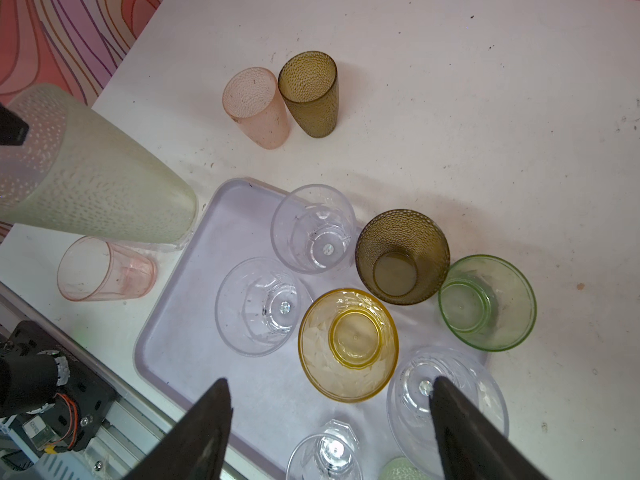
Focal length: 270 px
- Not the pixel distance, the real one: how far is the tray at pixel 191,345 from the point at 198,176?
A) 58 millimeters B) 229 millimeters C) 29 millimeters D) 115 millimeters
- B
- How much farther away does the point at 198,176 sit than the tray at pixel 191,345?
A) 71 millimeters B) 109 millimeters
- A
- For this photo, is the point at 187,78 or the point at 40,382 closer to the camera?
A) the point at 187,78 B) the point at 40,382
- B
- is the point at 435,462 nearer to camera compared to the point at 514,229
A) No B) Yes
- B
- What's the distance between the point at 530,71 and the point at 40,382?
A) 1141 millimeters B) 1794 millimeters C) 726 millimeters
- C
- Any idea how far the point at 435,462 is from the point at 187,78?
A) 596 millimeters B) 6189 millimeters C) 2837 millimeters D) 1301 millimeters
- A
